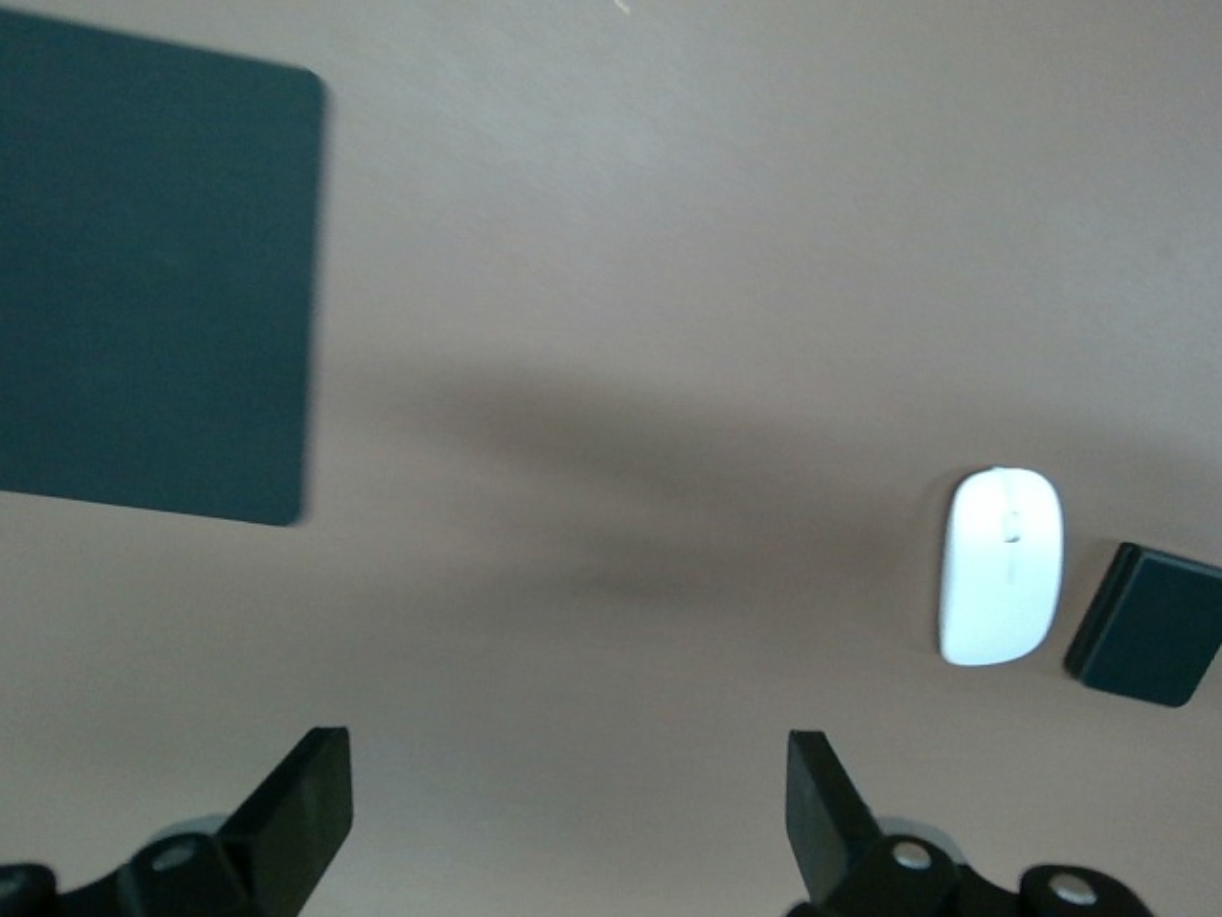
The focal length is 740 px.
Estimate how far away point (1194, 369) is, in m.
0.38
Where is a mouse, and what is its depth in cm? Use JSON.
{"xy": [999, 564], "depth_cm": 37.5}
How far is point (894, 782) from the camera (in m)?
0.44
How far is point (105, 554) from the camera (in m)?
0.36
